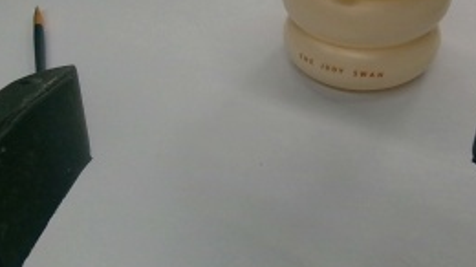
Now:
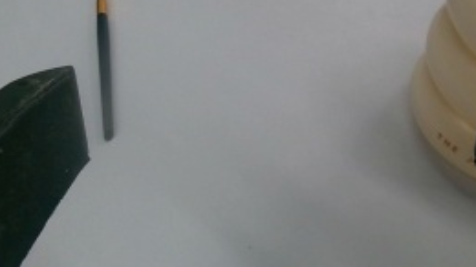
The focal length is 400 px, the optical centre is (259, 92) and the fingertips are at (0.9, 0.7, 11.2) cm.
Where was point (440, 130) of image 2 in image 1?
[300, 51]
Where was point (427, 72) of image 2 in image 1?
[289, 18]
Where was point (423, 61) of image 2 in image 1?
[288, 18]
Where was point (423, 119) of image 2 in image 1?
[291, 51]
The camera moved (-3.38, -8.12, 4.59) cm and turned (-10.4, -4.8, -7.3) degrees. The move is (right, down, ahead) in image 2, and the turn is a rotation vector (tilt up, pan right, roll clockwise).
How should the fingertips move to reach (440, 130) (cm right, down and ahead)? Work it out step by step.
Same point in image 1: (300, 51)
Lens distortion: small
With the camera's turn undone = (300, 51) rotated by (10.4, 4.8, 7.3) degrees = (346, -17)
Shift in y = -17 − 130 = -147 px
Pixels from centre = -17 − 92 = -109 px
Depth = (focal length × move down − pixels from centre × move ahead) ÷ shift = (400 × (-8.12) − (-109) × 4.59) ÷ (-147) = (-3248 − (-500.31)) ÷ (-147) = -2747.69 ÷ (-147) = 18.7 cm
Right of the camera = (x − centre x) × depth ÷ focal length = (440 − 259) × 18.7 ÷ 400 = 8.5 cm
Down from the camera = (y − centre y) × depth ÷ focal length = (130 − 92) × 18.7 ÷ 400 = 1.8 cm
Offset = (right, down, depth) − fingertips = (8.5, 1.8, 18.7) − (0.9, 0.7, 11.2) = (7.6, 1.1, 7.5) cm
Between the fingers? no
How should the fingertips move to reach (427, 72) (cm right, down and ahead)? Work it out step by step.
Same point in image 1: (289, 18)
Lens distortion: small
With the camera's turn undone = (289, 18) rotated by (10.4, 4.8, 7.3) degrees = (340, -55)
Shift in y = -55 − 72 = -127 px
Pixels from centre = -55 − 92 = -147 px
Depth = (focal length × move down − pixels from centre × move ahead) ÷ shift = (400 × (-8.12) − (-147) × 4.59) ÷ (-127) = (-3248 − (-674.73)) ÷ (-127) = -2573.27 ÷ (-127) = 20.3 cm
Right of the camera = (x − centre x) × depth ÷ focal length = (427 − 259) × 20.3 ÷ 400 = 8.5 cm
Down from the camera = (y − centre y) × depth ÷ focal length = (72 − 92) × 20.3 ÷ 400 = -1.0 cm
Offset = (right, down, depth) − fingertips = (8.5, -1.0, 20.3) − (0.9, 0.7, 11.2) = (7.6, -1.7, 9.1) cm
Between the fingers? no
